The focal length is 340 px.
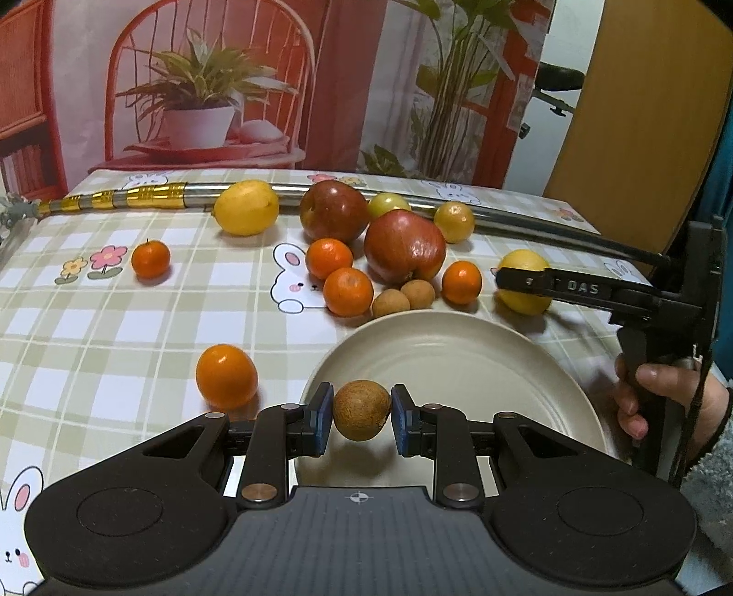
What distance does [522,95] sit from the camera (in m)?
0.621

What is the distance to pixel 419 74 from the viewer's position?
1.855 feet

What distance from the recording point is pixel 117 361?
0.622 ft

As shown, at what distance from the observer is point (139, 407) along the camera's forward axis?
6.72 inches

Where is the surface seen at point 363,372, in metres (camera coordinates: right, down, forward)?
(0.003, 0.039, 0.209)

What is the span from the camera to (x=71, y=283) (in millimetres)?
229

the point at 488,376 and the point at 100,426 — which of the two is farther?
the point at 488,376

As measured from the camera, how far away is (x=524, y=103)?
637 mm

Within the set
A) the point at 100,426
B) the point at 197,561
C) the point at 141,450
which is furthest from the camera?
the point at 100,426

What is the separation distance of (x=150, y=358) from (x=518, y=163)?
3.678 ft

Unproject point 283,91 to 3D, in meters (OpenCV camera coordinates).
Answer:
(-0.144, -0.411, 0.537)

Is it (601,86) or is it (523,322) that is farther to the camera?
(601,86)

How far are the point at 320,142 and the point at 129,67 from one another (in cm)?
43.0

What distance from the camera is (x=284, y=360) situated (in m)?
0.220

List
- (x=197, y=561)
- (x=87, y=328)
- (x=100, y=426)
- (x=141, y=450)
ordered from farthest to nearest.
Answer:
(x=87, y=328) → (x=100, y=426) → (x=141, y=450) → (x=197, y=561)

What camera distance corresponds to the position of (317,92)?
1.830 feet

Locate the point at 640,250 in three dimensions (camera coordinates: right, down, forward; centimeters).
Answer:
(51.3, -10.8, 46.2)

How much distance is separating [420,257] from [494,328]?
8.1 cm

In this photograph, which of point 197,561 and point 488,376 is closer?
point 197,561

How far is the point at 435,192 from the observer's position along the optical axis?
0.483 meters

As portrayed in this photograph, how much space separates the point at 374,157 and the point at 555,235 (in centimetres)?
42.2

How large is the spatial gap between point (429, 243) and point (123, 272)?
26.9 centimetres

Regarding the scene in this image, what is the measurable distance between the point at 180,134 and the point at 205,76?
0.411 ft
